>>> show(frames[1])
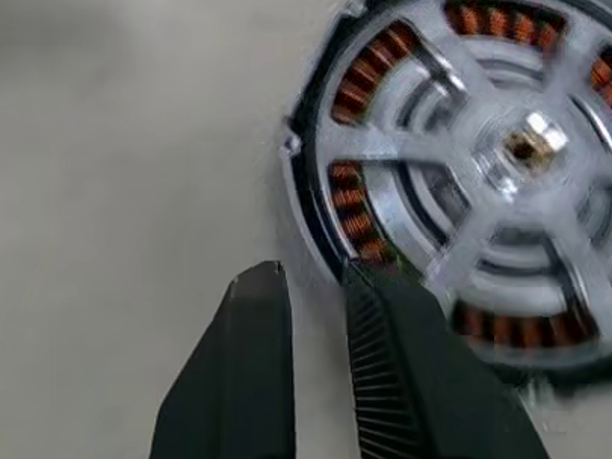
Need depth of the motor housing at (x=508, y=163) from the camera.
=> ~4.8 inches
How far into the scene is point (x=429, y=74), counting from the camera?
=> ~5.3 inches
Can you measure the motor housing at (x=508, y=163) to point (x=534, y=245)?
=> ~0.7 inches
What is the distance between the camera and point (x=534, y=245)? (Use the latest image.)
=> ~4.7 inches
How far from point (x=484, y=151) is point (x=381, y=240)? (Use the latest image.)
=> ~1.1 inches
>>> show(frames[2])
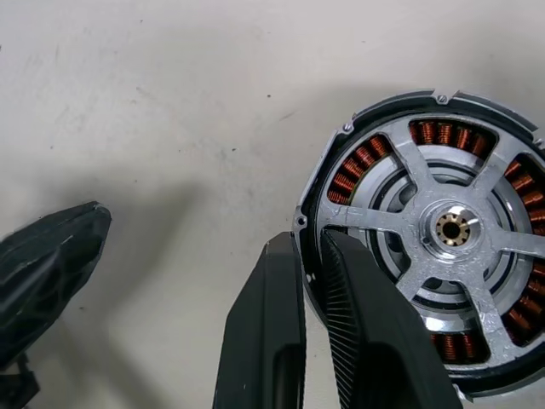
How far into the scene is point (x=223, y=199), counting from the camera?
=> ~6.3 inches
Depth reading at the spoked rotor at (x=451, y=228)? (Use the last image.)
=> ~3.9 inches
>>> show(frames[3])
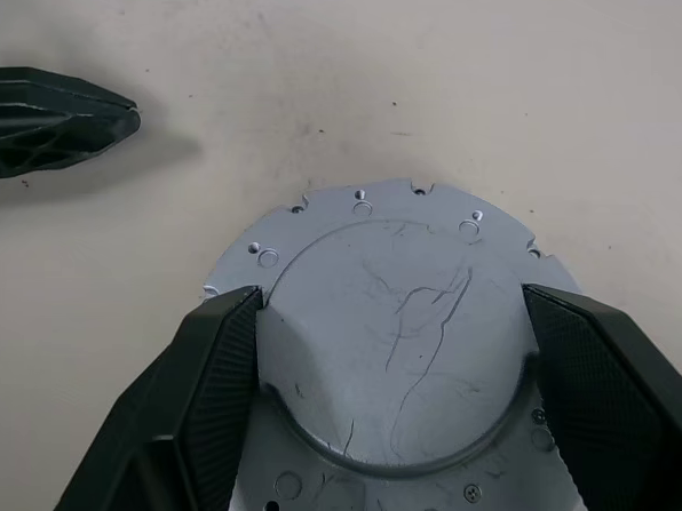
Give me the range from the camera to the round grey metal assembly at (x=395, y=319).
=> ~3.6 inches
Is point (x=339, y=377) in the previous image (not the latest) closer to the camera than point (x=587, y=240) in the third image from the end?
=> yep
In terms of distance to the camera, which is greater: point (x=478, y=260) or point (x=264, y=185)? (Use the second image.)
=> point (x=264, y=185)
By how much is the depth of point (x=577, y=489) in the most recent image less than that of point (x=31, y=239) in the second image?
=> 1.4 inches
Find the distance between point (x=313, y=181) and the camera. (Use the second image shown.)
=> ~4.2 inches
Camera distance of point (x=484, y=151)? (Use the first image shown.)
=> ~4.8 inches
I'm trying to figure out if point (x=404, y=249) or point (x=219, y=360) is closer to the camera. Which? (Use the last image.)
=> point (x=219, y=360)
